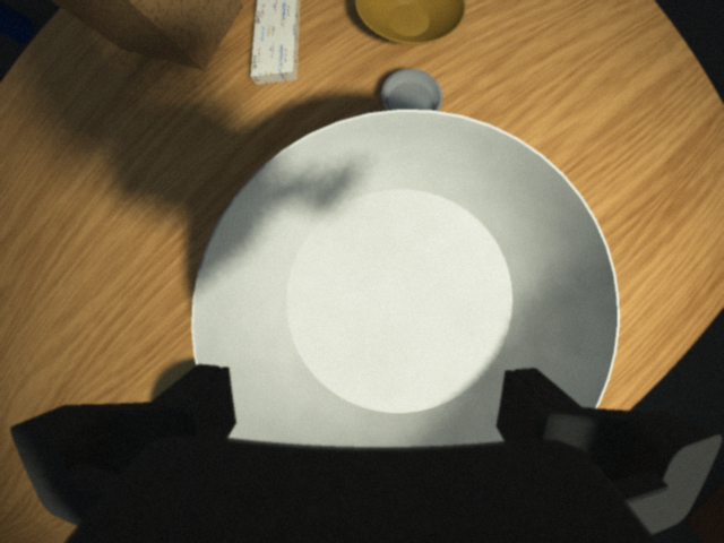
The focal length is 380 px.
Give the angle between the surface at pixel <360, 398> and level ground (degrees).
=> 1°
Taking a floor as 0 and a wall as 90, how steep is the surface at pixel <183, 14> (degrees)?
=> 90°
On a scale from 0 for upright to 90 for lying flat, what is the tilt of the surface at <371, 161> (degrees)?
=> 12°
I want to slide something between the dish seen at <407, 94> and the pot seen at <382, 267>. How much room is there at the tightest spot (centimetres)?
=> 4.5cm
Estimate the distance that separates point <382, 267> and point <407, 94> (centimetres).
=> 15.5cm
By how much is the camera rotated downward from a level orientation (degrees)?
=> 85°
